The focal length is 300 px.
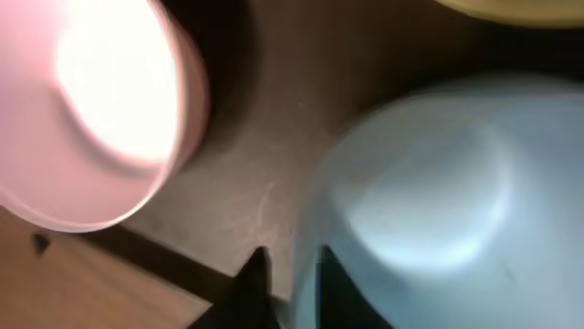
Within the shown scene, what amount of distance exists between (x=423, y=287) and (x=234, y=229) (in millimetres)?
102

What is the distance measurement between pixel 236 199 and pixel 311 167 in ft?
0.152

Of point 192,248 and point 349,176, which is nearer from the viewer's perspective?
point 349,176

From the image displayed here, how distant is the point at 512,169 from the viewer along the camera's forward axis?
127 millimetres

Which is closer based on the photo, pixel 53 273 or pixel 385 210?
pixel 385 210

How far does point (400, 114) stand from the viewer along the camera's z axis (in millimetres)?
138

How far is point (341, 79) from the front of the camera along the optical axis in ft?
0.472

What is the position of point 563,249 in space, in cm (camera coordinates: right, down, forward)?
(11.8, 3.7, 12.6)

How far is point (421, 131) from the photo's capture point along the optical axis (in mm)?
134

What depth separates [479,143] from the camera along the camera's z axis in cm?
12.9

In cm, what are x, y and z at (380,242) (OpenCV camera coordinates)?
(4.5, 3.9, 14.4)

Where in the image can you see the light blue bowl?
[429,201]

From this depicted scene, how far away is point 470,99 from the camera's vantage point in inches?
5.07

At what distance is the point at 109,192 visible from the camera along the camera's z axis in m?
0.161

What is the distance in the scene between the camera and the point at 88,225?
0.444 ft

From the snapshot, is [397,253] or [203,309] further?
[203,309]

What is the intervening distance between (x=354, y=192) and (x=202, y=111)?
3.42 inches

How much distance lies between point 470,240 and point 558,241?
0.034 metres
